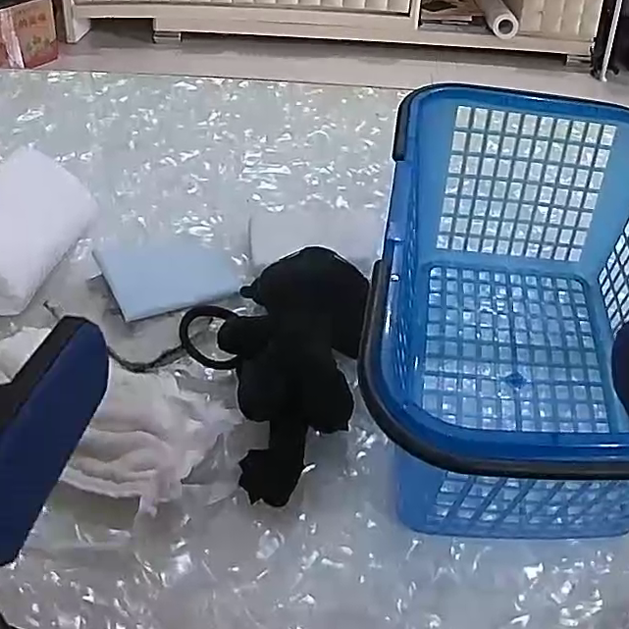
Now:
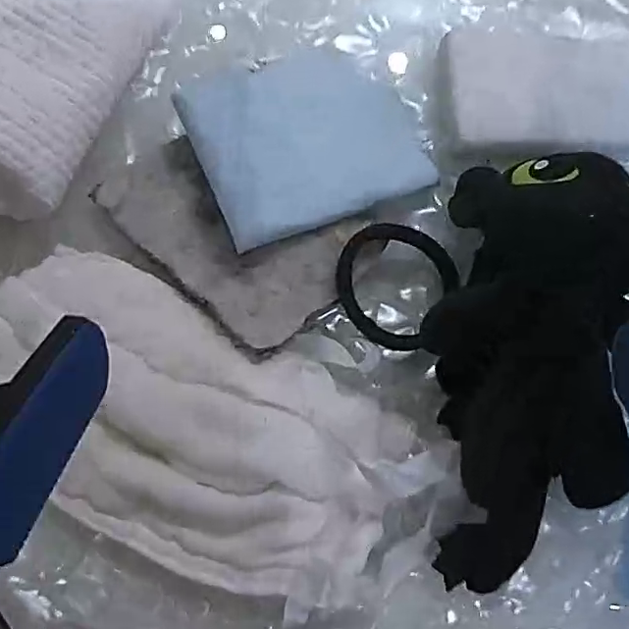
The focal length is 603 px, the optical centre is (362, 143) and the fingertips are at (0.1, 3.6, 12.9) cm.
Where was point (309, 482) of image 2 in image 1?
[158, 425]
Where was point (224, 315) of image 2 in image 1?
[117, 352]
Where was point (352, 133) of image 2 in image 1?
[193, 268]
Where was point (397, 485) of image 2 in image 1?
[209, 425]
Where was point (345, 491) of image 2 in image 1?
[180, 432]
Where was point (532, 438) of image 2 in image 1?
[290, 392]
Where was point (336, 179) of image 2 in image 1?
[183, 287]
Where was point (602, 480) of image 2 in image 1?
[335, 415]
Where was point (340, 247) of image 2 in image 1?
[181, 317]
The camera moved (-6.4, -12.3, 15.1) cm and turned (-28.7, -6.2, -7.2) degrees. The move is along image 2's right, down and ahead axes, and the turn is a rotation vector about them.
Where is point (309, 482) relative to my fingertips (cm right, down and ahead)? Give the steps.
In image 1: (158, 425)
Lens distortion: noticeable, but triangulation still works here
Corrected for the turn = (158, 425) rotated by (28.7, 6.2, 7.2) degrees = (231, 82)
Shift in y = 82 - 482 = -400 px
Pixels from centre = 82 - 143 = -61 px
Depth = (focal length * move down - pixels from centre * move ahead) / shift = (603 * (-12.3) - (-61) * 15.1) / (-400) = (-7416.9 - (-921.1)) / (-400) = -6495.8 / (-400) = 16.2 cm
Right of the camera ~ -1.6 cm
Down from the camera ~ 10.3 cm
Offset = (right, down, depth) - fingertips = (-1.6, 10.3, 16.2) - (0.1, 3.6, 12.9) = (-1.7, 6.7, 3.3) cm
Would the fingertips close on that exact spot? no
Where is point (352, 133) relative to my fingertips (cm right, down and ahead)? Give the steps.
In image 1: (193, 268)
Lens distortion: small
Corrected for the turn = (193, 268) rotated by (28.7, 6.2, 7.2) degrees = (264, -59)
Shift in y = -59 - 133 = -192 px
Pixels from centre = -59 - 143 = -202 px
Depth = (focal length * move down - pixels from centre * move ahead) / shift = (603 * (-12.3) - (-202) * 15.1) / (-192) = (-7416.9 - (-3050.2)) / (-192) = -4366.7 / (-192) = 22.7 cm
Right of the camera = (x - centre x) * depth / focal length = (352 - 362) * 22.7 / 603 = -0.4 cm
Down from the camera = (y - centre y) * depth / focal length = (133 - 143) * 22.7 / 603 = -0.4 cm
Offset = (right, down, depth) - fingertips = (-0.4, -0.4, 22.7) - (0.1, 3.6, 12.9) = (-0.5, -4.0, 9.8) cm
Would the fingertips close on that exact spot? no
